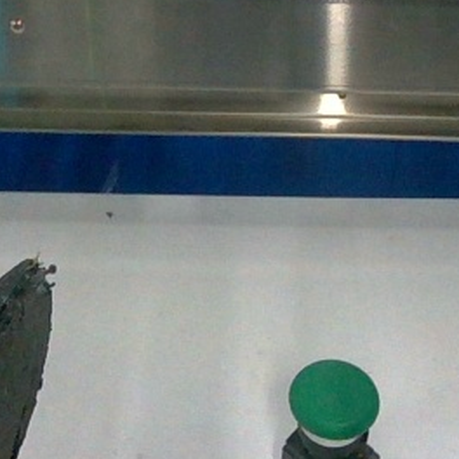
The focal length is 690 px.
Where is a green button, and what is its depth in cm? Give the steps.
Pixel: (334, 397)
Endpoints: (289, 400), (378, 400)
Size in the image = 378 - 289 = 89 px
True size: about 3.8 cm
Depth = focal length * true size / size in the image = 690 * 3.8 / 89 = 29.5 cm
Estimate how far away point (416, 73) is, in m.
0.432
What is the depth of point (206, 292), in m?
0.442
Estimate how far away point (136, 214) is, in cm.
50.6
